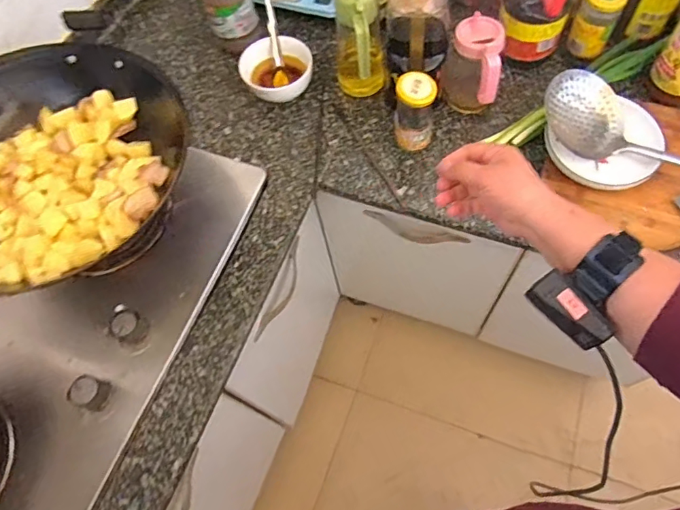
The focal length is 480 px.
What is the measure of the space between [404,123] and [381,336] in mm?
823

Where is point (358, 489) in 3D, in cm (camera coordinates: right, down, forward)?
(5.5, 63.9, 133.9)

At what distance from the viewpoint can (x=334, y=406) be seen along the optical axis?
1.412 metres

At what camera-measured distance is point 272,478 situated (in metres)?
1.356

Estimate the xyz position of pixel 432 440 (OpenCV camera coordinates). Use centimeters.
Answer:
(26.3, 51.6, 135.1)

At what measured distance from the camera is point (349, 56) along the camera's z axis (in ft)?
2.603

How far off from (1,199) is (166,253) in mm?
225

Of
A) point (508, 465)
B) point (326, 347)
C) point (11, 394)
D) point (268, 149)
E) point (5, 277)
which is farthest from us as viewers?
point (326, 347)

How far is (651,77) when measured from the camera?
2.533ft

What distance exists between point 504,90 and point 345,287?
0.772m

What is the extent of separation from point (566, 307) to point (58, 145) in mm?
713

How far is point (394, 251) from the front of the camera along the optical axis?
1378mm

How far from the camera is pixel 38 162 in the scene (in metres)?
0.723

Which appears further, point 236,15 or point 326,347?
point 326,347

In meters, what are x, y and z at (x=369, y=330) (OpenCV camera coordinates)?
(0.092, 0.224, 1.444)

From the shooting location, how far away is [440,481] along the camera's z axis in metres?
1.298

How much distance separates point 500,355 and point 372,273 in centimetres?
42.6

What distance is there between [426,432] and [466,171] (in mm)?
1095

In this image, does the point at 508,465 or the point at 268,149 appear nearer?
the point at 268,149

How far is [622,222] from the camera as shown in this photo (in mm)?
679

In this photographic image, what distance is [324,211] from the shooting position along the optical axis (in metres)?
1.360

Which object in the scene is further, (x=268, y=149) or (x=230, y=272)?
(x=268, y=149)

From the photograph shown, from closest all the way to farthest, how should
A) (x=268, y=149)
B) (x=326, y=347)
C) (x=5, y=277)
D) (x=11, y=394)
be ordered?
(x=5, y=277), (x=11, y=394), (x=268, y=149), (x=326, y=347)
